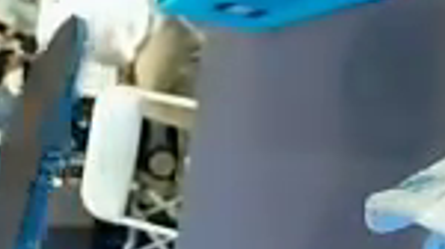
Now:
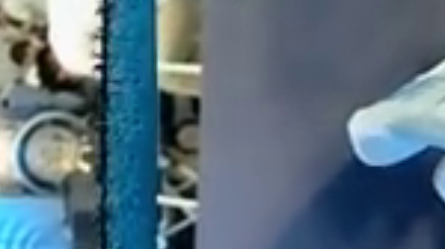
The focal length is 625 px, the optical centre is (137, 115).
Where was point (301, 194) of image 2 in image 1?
[282, 236]
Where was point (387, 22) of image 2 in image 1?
[381, 96]
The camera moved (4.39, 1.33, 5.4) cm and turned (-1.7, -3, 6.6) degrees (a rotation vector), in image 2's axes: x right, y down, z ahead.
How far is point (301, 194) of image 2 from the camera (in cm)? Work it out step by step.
Same point in image 1: (282, 236)
Lens distortion: too large to triangulate
Depth by eye ~ 58.2 cm
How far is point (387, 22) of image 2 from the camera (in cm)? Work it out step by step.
Same point in image 1: (381, 96)
Lens distortion: too large to triangulate
Depth by eye ~ 43.6 cm
